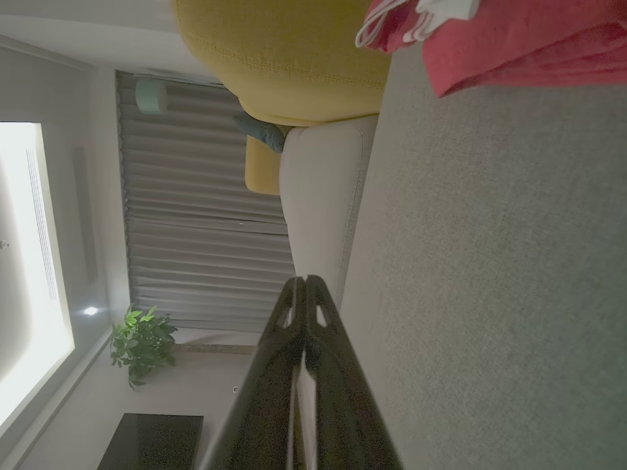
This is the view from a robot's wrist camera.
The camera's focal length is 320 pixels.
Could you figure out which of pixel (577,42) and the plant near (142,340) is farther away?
The plant near (142,340) lies farther out.
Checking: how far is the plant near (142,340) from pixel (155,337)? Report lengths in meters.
Just about 0.15 m.
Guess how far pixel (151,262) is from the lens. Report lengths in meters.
Roughly 3.92 m.
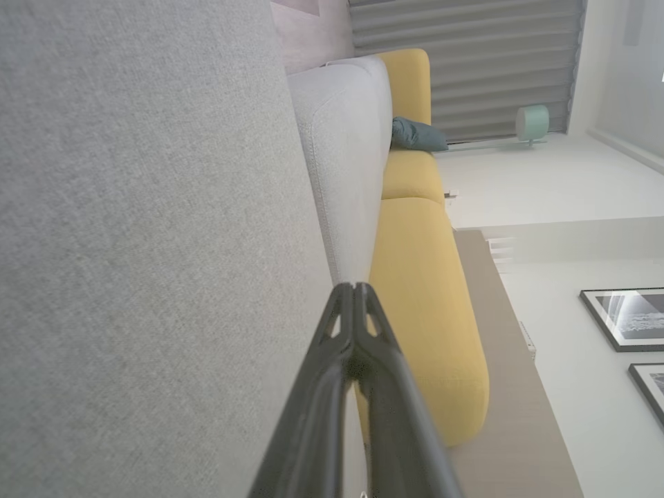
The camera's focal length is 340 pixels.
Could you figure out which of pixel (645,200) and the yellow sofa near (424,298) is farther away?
Pixel (645,200) lies farther out.
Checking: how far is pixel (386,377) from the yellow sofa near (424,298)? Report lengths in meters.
Just about 0.98 m.
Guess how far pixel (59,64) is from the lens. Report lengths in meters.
Roughly 0.13 m.
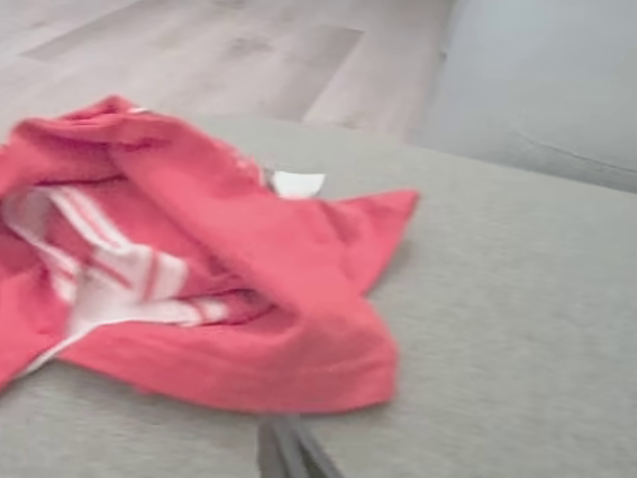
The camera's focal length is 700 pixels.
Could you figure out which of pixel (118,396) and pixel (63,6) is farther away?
Pixel (63,6) lies farther out.
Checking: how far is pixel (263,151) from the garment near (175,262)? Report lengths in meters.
Just about 0.21 m.
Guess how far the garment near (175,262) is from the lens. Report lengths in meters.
Roughly 0.25 m.
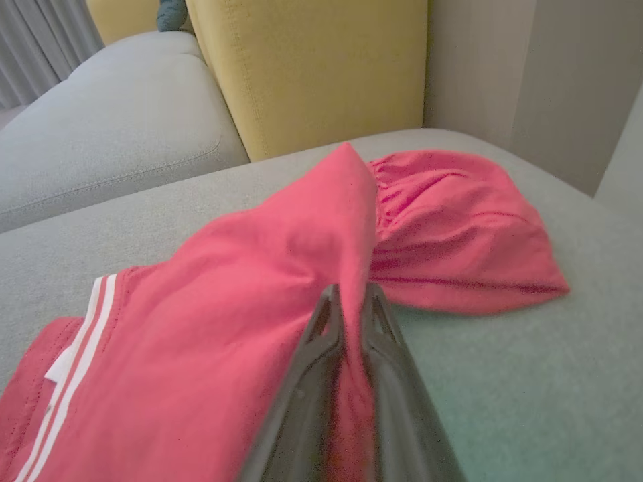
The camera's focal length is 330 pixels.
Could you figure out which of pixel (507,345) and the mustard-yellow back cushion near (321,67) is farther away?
The mustard-yellow back cushion near (321,67) lies farther out.
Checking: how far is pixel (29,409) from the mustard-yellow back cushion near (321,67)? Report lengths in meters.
Just about 0.47 m.
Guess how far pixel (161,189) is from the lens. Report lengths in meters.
Roughly 0.39 m.
